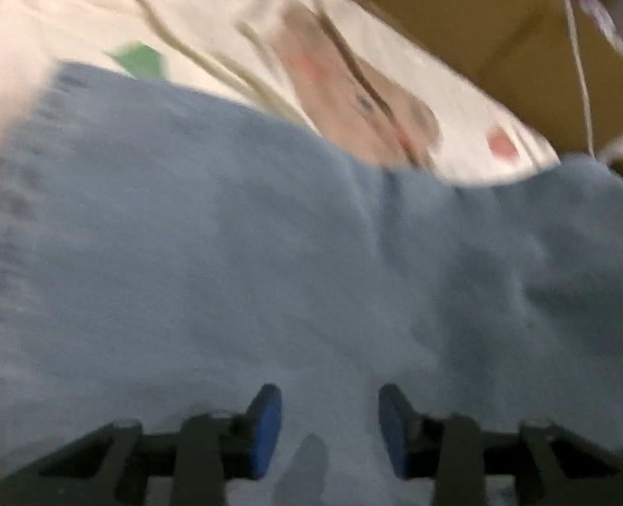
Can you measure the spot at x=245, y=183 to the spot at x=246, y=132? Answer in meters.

0.036

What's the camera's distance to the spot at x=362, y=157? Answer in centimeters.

38.8

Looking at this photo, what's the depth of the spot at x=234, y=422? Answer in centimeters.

9.7

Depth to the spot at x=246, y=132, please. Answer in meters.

0.263

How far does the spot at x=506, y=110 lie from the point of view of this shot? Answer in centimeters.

64.5

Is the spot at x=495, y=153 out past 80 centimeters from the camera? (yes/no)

no

